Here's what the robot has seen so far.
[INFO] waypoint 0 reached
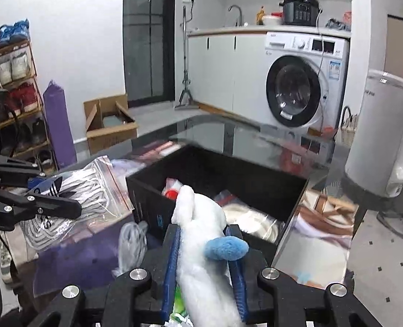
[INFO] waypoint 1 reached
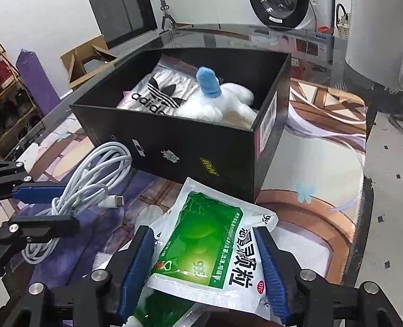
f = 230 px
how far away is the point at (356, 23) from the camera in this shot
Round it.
Roughly 25 cm.
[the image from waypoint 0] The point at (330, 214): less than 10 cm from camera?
No.
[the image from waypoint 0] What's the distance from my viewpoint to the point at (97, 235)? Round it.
Close to 26 cm.
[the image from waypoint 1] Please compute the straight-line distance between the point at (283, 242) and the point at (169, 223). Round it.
8 cm or so.
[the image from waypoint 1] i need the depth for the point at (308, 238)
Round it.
It's roughly 14 cm from the lens.
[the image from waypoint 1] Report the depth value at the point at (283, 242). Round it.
Depth: 14 cm.
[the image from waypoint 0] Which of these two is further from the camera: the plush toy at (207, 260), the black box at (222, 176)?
The farther one is the black box.
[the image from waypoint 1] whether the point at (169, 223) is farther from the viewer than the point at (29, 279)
No.
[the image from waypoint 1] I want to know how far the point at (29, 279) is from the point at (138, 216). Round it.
About 14 cm.
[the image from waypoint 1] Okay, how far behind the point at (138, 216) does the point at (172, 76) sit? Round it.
The point at (172, 76) is farther by 5 cm.
